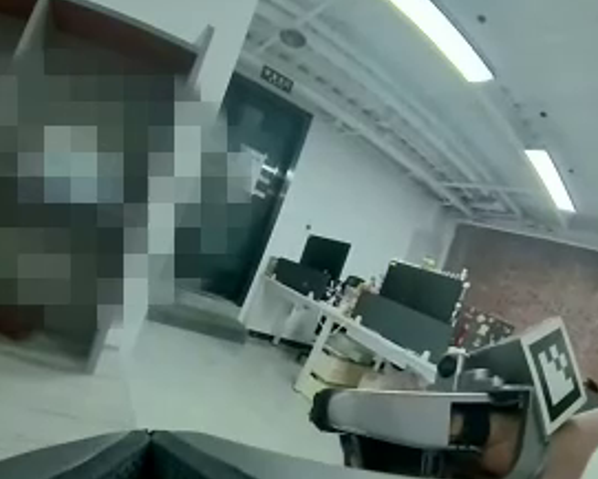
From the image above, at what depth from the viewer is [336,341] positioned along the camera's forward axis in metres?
2.944

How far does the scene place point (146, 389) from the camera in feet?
5.946

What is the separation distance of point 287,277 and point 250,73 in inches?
82.75

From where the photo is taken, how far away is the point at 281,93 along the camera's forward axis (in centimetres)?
363.5

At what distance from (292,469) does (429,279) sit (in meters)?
2.580

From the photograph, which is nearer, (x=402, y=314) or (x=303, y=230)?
(x=402, y=314)

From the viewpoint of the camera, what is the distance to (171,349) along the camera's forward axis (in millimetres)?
2591

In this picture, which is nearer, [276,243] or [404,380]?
[404,380]

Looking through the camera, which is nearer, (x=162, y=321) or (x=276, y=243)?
(x=162, y=321)

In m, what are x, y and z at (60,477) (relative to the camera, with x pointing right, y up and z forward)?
(-0.048, -0.055, 0.051)

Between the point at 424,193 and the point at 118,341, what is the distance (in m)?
5.054

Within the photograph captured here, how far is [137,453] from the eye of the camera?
8.1cm

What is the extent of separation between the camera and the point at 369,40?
2.650 metres

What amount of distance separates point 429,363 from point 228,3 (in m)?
2.271

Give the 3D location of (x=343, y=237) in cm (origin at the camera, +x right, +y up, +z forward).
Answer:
(54.4, 2.8, 434.6)

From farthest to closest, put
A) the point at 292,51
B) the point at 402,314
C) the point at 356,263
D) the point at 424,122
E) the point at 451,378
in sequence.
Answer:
the point at 356,263 → the point at 424,122 → the point at 292,51 → the point at 402,314 → the point at 451,378

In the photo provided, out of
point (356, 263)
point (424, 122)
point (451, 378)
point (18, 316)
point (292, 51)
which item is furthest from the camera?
point (356, 263)

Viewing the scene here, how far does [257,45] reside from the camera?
3002 mm

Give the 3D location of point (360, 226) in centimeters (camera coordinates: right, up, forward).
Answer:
(78.1, 16.7, 447.6)

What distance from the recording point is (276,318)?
3946 mm

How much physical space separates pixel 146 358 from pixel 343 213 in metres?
2.905

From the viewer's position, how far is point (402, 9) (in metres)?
1.741

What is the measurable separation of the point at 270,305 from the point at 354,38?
2.789 m
